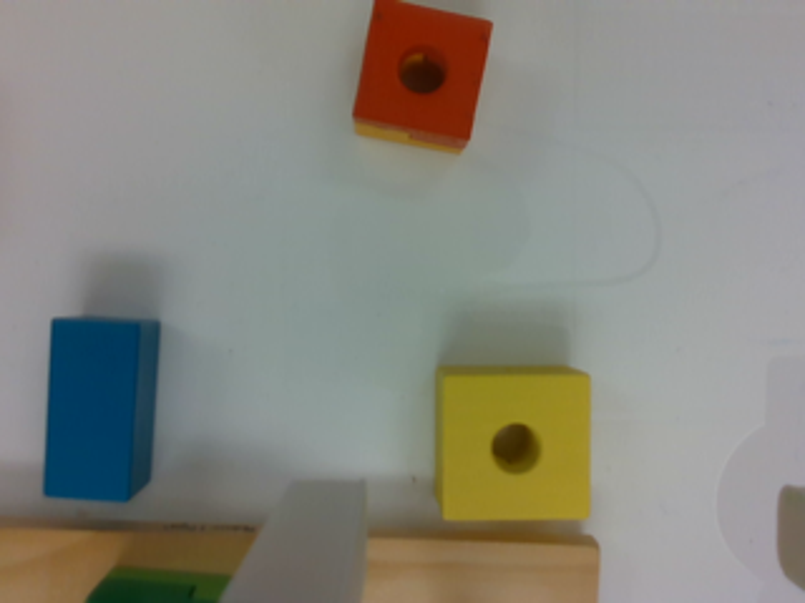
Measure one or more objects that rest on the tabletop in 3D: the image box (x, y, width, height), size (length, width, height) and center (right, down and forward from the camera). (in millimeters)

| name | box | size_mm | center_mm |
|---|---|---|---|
| blue block | [45, 319, 113, 184] | [60, 31, 28] | [-103, 36, 273] |
| yellow block | [435, 367, 156, 153] | [52, 52, 29] | [37, 48, 276] |

